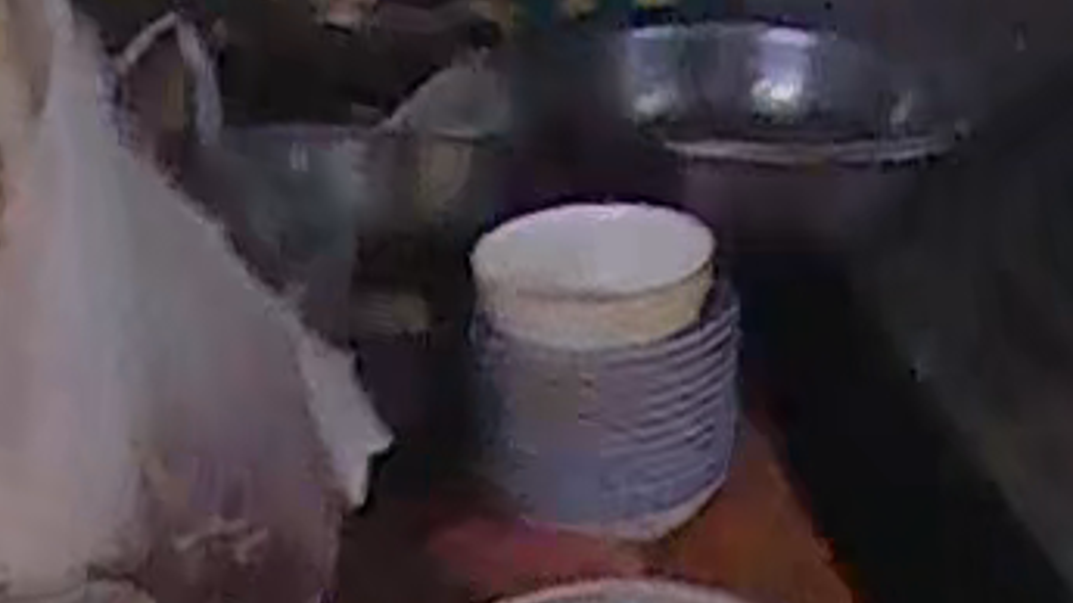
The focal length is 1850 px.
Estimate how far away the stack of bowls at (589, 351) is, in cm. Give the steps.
Opposite edges: (615, 201), (615, 539)
True span ≈ 18.4 cm
Span in the image = 539 - 201 = 338 px
Distance from the camera = focal length · true span / span in the image = 1850 · 18.4 / 338 = 100.7 cm
